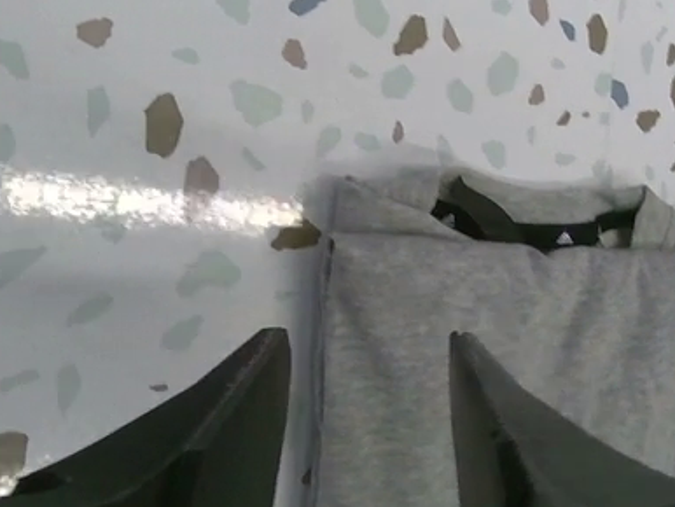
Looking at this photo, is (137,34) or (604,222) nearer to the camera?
(137,34)

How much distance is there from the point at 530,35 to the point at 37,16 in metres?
0.20

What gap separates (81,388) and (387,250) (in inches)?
4.30

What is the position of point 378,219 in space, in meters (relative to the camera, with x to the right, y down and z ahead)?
(0.016, -0.013, 0.254)

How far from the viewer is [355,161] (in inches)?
10.28

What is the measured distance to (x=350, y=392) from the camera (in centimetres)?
26.1

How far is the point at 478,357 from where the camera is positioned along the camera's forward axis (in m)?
0.12

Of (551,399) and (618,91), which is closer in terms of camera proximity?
(551,399)

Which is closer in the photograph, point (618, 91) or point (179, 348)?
point (179, 348)

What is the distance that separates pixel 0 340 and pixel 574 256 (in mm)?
214

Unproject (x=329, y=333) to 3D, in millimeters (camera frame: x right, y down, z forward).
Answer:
(-2, 29, 253)

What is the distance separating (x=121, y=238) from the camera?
22.4 centimetres

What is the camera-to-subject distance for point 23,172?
0.21 meters

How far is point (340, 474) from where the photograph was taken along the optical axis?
268 mm

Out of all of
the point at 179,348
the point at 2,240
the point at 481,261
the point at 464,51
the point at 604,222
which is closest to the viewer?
the point at 2,240

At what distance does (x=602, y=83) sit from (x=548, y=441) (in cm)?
28.1

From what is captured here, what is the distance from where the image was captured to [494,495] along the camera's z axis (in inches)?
3.03

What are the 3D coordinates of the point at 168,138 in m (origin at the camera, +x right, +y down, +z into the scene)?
(-0.055, -0.038, 0.228)

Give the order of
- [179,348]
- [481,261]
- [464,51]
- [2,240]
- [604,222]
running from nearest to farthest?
[2,240], [179,348], [481,261], [464,51], [604,222]

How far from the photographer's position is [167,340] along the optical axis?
233 mm

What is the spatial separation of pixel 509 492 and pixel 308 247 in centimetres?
19.0

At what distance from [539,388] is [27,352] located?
0.19 meters

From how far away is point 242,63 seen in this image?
237 millimetres
